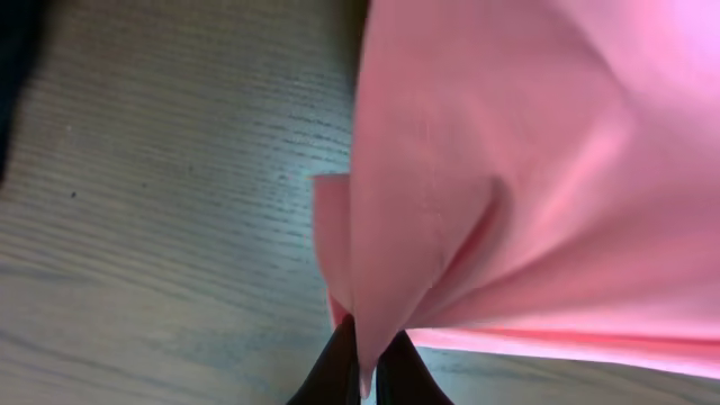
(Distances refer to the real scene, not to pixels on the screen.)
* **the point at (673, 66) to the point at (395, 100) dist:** 9.3 cm
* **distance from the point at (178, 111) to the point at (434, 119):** 10.1 cm
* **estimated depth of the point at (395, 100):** 13.2 cm
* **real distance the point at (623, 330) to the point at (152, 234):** 22.1 cm
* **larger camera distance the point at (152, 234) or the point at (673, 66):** the point at (152, 234)
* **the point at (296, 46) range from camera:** 13.2 cm
